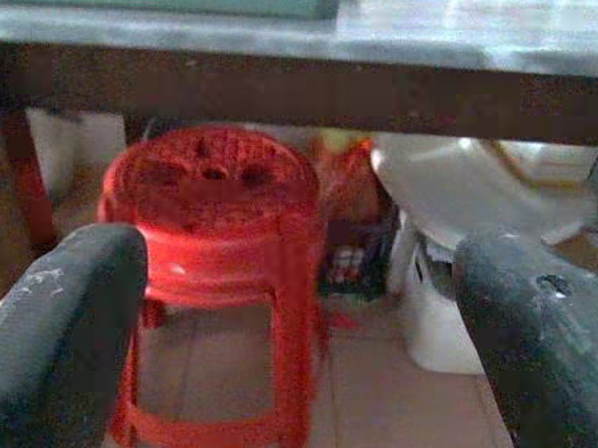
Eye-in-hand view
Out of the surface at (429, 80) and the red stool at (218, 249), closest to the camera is the surface at (429, 80).
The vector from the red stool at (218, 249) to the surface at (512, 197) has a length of 63.4cm.
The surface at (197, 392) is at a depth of 93.6cm.
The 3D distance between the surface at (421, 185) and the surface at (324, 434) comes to 47.8cm.
